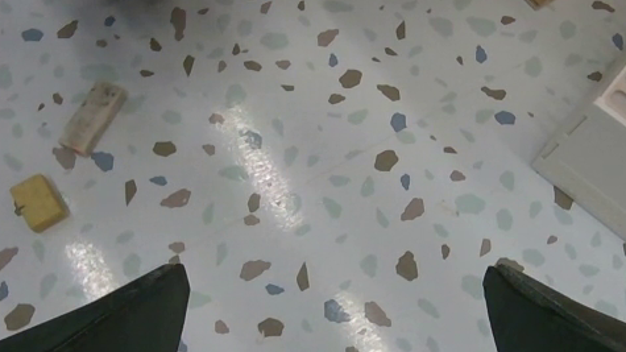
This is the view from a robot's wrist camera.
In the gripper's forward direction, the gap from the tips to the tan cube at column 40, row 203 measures fourteen centimetres.
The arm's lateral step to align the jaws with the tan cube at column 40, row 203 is nineteen centimetres left.
